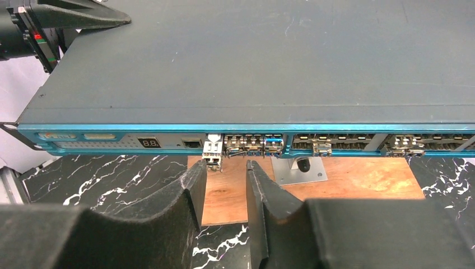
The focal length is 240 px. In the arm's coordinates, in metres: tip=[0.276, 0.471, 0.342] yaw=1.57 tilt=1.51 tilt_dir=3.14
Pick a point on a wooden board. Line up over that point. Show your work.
Wooden board: at (363, 177)
Going straight down, the gripper lands at: (225, 169)
Gap right in the picture ≈ 0.237 m
Gap up in the picture ≈ 0.133 m, ignoring height (the point only appears below the landing spot because of the viewpoint)
Picture right, in the arm's axes = (cos(yaw), sin(yaw)) = (cos(1.57), sin(1.57)) = (0.001, 1.000)
Picture up, in the arm's axes = (-sin(yaw), cos(yaw)) = (-1.000, 0.001)
Move = gap right × picture right + gap up × picture up = 0.237 × (0.001, 1.000) + 0.133 × (-1.000, 0.001) = (-0.133, 0.237) m
New position = tip + move = (0.276, 0.471) + (-0.133, 0.237) = (0.143, 0.708) m
Distance to move = √((-0.133)² + 0.237²) = 0.272 m
Lined up before moving (within 0.02 m)? 0.272 ≥ 0.02, so no
